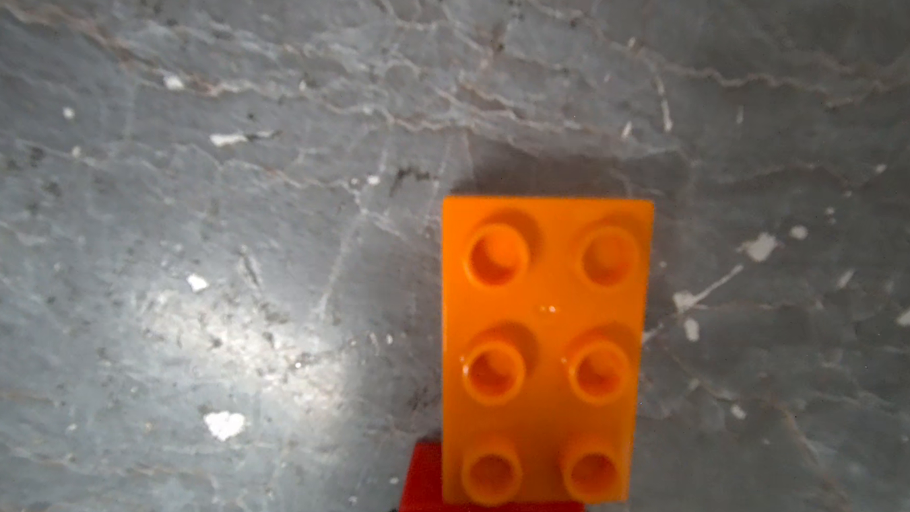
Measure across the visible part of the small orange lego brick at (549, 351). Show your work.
Physical size ≈ 3.0 cm
Opposite edges: (443, 350), (640, 353)
Apparent size = √((640 − 443)² + (353 − 350)²) = 197 px
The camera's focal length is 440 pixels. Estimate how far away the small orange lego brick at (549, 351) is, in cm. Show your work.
Depth = focal length × physical size / apparent size = 440 × 3.0 / 197 = 6.7 cm
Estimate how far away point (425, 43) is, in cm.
7.7
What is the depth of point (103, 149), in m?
0.08
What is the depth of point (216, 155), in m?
0.08
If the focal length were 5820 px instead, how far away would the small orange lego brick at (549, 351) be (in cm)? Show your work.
Depth = focal length × physical size / apparent size = 5820 × 3.0 / 197 = 88.6 cm
